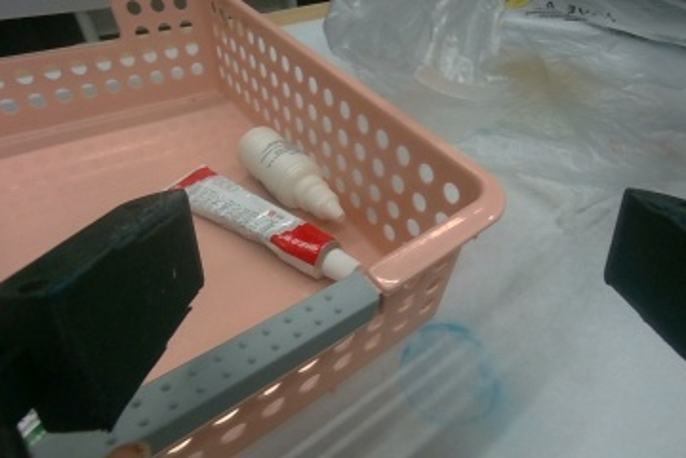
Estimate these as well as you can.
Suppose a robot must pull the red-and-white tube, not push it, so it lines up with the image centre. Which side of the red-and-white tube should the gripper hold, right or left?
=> Right.
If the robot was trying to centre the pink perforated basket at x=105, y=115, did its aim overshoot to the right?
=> Yes.
